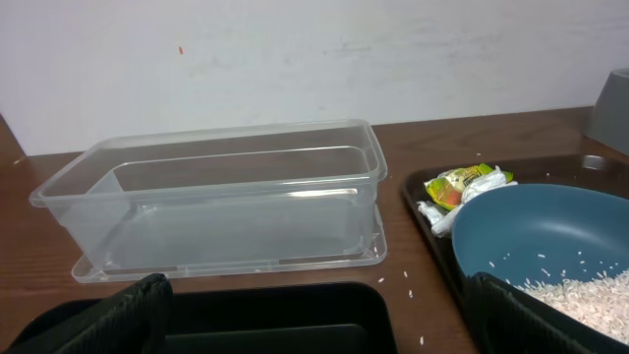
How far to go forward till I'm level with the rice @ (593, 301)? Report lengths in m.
0.115
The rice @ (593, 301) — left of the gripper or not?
no
